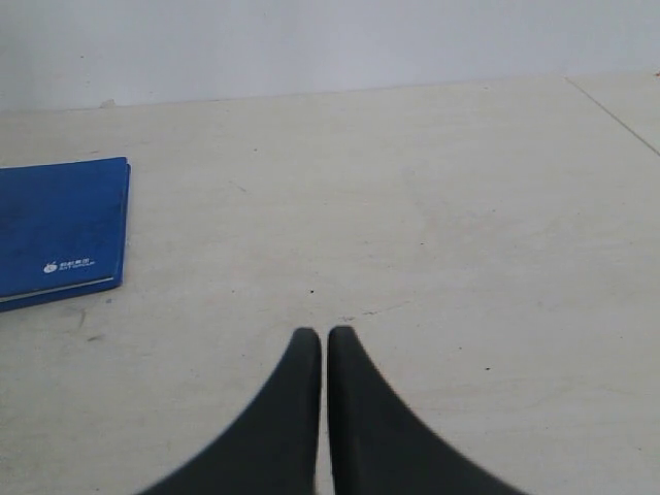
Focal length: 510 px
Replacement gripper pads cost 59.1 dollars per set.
Need depth of the spot at pixel (208,429) from the camera. -> 28.5 centimeters.
Looking at this photo, is the spot at pixel (536,467) farther from the camera than the spot at pixel (248,277)? (yes/no) -> No.
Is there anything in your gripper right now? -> No, my gripper isn't holding anything.
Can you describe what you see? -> A flat blue object with a small white logo lies at the left of a pale, marked surface, with dark gripper fingers at the bottom of the view.
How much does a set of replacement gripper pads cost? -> 59.1 dollars
Which would the camera see as farther away: the spot at pixel (110,444) or the spot at pixel (350,355)? -> The spot at pixel (110,444).
Give me the difference in range between the spot at pixel (504,131) and the binder at pixel (62,232), the first being farther. -> 14.0 centimeters.
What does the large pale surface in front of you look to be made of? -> Wood, by the look of it
